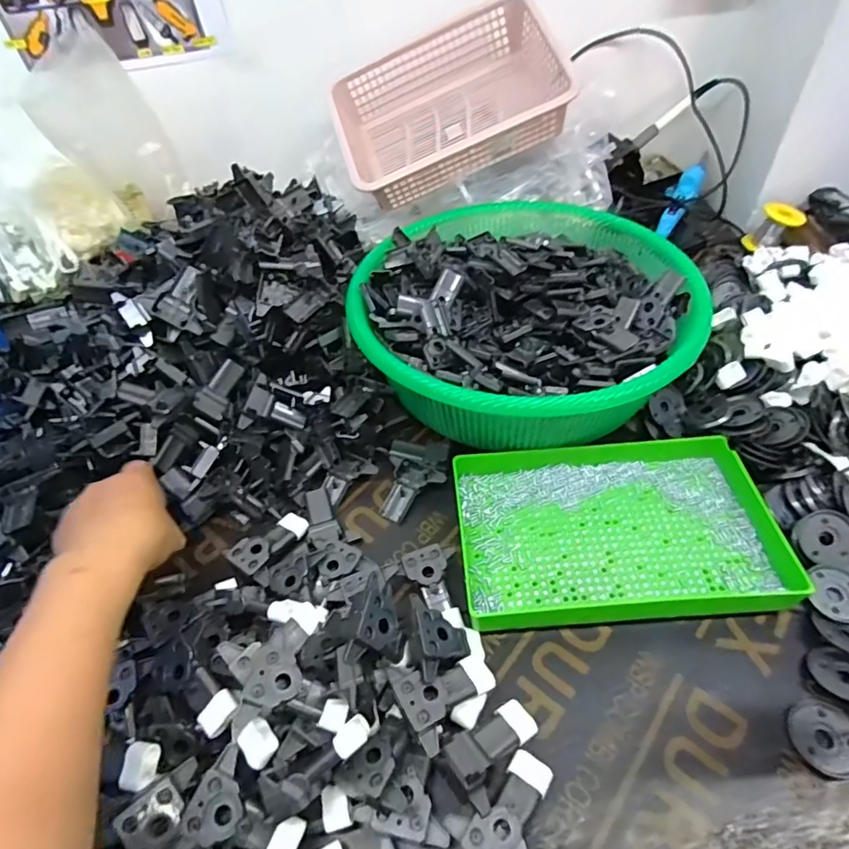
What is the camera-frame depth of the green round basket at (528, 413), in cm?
52.4
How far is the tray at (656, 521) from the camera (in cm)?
43.8
